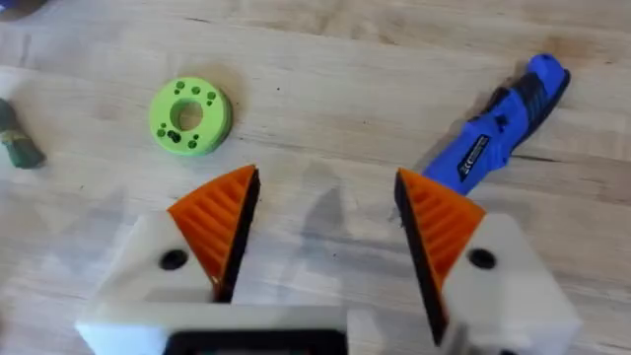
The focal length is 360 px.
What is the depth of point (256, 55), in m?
0.42
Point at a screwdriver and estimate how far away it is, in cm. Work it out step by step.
Location: (498, 133)
Edges: (483, 111), (520, 144)
Size in pixels = √((520 − 483)² + (144 − 111)²) = 50 px
Actual size ≈ 4.7 cm
Depth = focal length × actual size / size in pixels = 360 × 4.7 / 50 = 33.8 cm
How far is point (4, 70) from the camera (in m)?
0.44
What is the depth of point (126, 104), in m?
0.42
